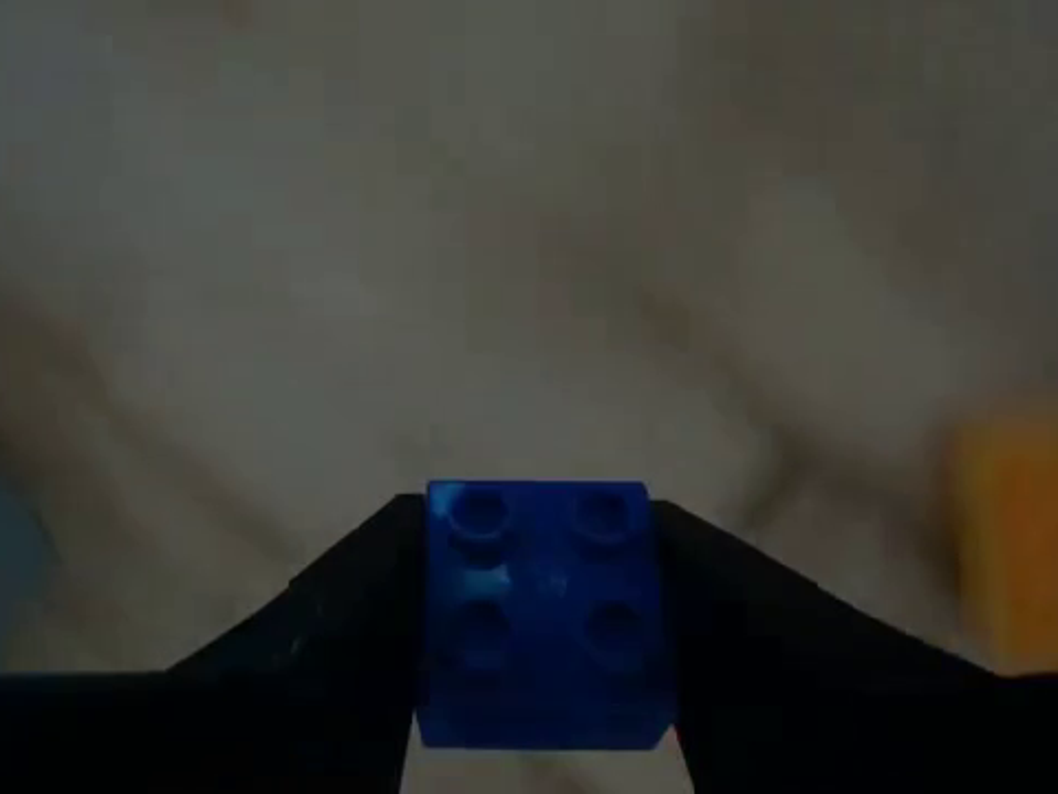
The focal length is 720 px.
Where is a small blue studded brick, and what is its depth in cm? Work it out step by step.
Location: (536, 607)
Endpoints: (564, 481), (564, 750)
Size in the image = 750 - 481 = 269 px
Physical size ≈ 3.4 cm
Depth = focal length * physical size / size in the image = 720 * 3.4 / 269 = 9.1 cm
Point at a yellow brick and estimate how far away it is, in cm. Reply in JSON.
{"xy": [1043, 541], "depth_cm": 18.5}
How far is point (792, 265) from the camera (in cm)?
19.5
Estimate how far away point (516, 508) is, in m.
0.10
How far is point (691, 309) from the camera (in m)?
0.20
